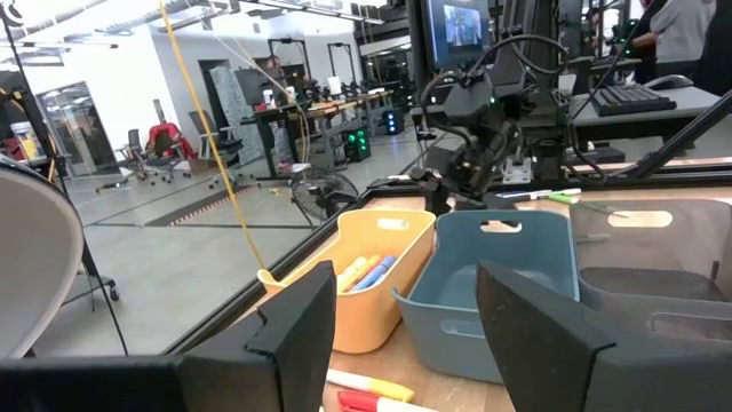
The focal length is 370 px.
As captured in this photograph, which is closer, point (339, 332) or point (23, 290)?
point (23, 290)

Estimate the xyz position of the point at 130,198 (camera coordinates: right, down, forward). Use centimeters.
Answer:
(-273.5, -12.7, 421.9)

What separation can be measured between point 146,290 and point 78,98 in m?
3.615

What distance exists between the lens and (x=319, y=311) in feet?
0.272

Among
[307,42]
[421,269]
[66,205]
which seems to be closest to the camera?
[66,205]

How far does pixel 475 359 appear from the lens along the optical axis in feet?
0.982

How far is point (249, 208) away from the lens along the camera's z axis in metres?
3.396

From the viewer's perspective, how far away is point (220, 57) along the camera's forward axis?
4562mm

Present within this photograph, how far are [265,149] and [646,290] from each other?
3740 millimetres

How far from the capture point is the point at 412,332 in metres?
0.324

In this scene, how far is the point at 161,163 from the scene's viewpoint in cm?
443.4

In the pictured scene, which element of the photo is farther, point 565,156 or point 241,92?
point 241,92

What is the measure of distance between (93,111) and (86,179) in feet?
2.933

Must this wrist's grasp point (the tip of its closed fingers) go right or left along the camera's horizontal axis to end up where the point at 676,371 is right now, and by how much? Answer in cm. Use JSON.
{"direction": "right", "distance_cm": 2.7}

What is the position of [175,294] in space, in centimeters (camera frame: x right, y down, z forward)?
(-111.9, 49.2, 212.8)

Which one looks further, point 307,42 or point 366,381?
point 307,42

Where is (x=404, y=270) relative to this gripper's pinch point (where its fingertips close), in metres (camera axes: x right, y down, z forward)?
(0.026, 0.044, 0.272)

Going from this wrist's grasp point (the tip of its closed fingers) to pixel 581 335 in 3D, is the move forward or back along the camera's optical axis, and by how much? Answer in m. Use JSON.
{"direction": "back", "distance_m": 0.047}

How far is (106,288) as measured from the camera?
7.613 ft

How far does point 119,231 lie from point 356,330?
12.630 ft

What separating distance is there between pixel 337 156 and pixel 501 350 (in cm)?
402.5

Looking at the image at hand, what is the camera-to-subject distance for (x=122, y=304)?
6.961 feet

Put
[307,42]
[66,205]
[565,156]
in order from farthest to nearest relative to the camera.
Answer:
[307,42] → [565,156] → [66,205]

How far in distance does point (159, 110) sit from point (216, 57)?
1.019 metres

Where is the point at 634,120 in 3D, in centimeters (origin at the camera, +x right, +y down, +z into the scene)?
(65.5, -22.0, 90.5)

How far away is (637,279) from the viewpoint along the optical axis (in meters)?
0.398

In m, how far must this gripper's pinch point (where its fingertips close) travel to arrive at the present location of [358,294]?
0.234
